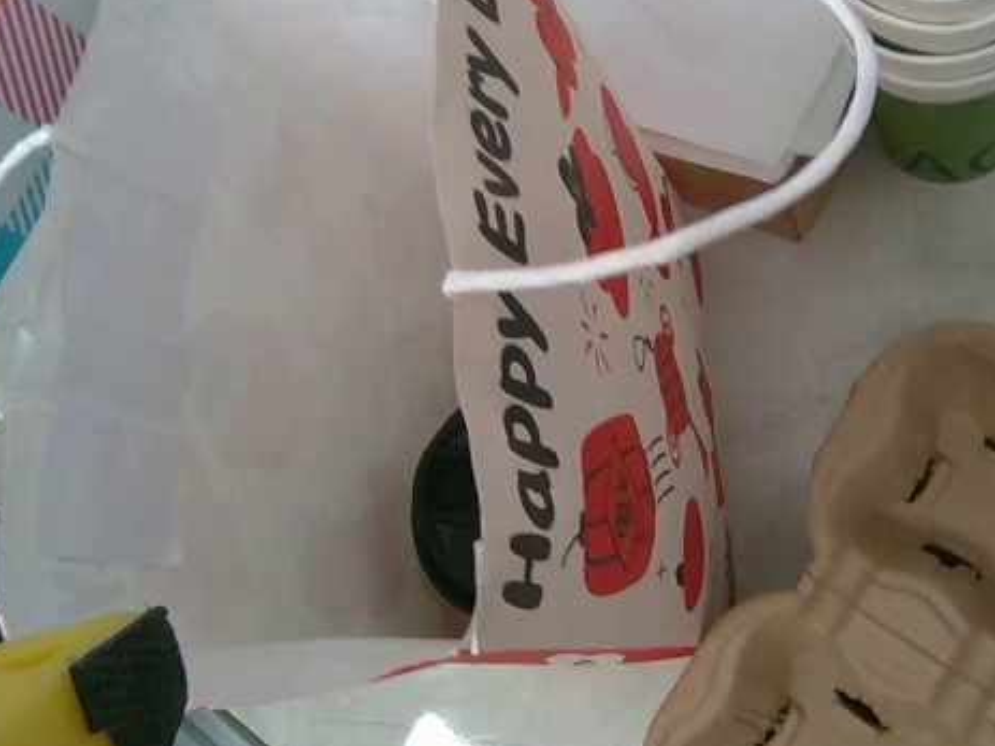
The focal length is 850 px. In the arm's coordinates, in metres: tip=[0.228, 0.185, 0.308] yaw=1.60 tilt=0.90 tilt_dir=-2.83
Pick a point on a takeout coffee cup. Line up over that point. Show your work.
Takeout coffee cup: at (445, 497)
Where the gripper would land: (819, 672)
Offset right in the picture ~ -0.116 m
Offset up in the picture ~ 0.058 m
Picture right, in the arm's axes = (cos(yaw), sin(yaw)) = (cos(1.60), sin(1.60)) = (-0.029, 1.000)
Picture up, in the arm's axes = (-sin(yaw), cos(yaw)) = (-1.000, -0.029)
Move = offset right * picture right + offset up * picture up = -0.116 * (-0.029, 1.000) + 0.058 * (-1.000, -0.029) = (-0.055, -0.118) m
New position = tip + move = (0.228, 0.185) + (-0.055, -0.118) = (0.173, 0.067) m
Distance to move = sqrt((-0.055)**2 + (-0.118)**2) = 0.130 m
Lined up before the move (within 0.02 m)? 0.130 >= 0.02, so no
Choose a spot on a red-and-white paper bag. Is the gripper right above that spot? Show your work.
Red-and-white paper bag: at (248, 246)
Where the gripper would land: (819, 672)
Offset right in the picture ~ -0.164 m
Offset up in the picture ~ 0.138 m
Picture right, in the arm's axes = (cos(yaw), sin(yaw)) = (cos(1.60), sin(1.60)) = (-0.029, 1.000)
Picture up, in the arm's axes = (-sin(yaw), cos(yaw)) = (-1.000, -0.029)
Move = offset right * picture right + offset up * picture up = -0.164 * (-0.029, 1.000) + 0.138 * (-1.000, -0.029) = (-0.133, -0.168) m
New position = tip + move = (0.228, 0.185) + (-0.133, -0.168) = (0.095, 0.017) m
Distance to move = sqrt((-0.133)**2 + (-0.168)**2) = 0.214 m
Lined up (within 0.02 m)? 0.214 >= 0.02, so no
